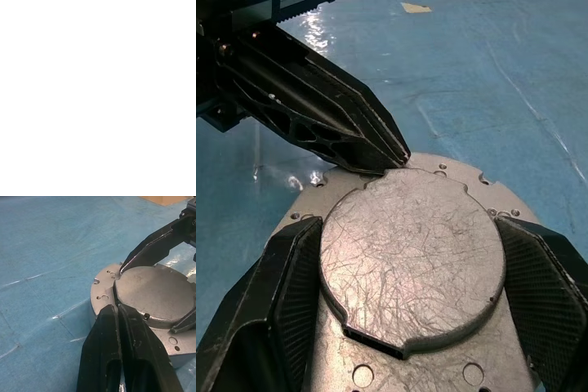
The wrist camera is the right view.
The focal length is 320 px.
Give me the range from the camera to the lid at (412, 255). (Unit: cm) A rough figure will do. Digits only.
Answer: 9
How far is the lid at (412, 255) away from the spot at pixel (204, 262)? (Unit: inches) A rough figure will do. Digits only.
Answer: 4
